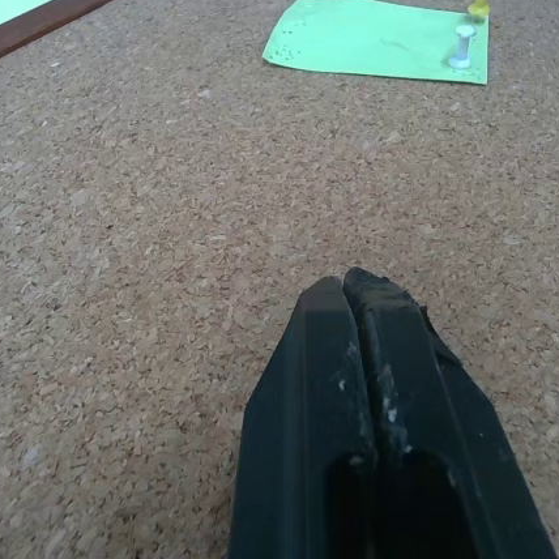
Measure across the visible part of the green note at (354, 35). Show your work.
Physical span ≈ 7.5 cm
Opposite edges: (275, 29), (487, 46)
Apparent span = √((487 − 275)² + (46 − 29)²) = 213 px
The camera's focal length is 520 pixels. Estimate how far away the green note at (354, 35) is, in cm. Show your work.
Depth = focal length × physical span ÷ apparent span = 520 × 7.5 ÷ 213 = 18.3 cm
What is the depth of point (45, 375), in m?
0.101
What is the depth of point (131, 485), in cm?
8.7
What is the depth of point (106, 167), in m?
0.140
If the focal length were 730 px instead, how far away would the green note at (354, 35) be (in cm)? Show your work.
Depth = focal length × physical span ÷ apparent span = 730 × 7.5 ÷ 213 = 25.7 cm
